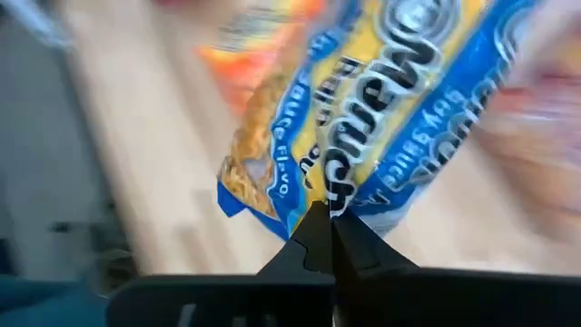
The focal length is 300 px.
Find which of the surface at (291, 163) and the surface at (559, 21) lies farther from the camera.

the surface at (559, 21)

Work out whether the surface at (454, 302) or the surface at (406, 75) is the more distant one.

the surface at (406, 75)

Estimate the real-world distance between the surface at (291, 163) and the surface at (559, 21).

roughly 281 mm

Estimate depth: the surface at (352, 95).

roughly 91 mm

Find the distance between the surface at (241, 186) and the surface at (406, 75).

roughly 84 mm

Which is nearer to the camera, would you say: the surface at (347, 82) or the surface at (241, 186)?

the surface at (347, 82)

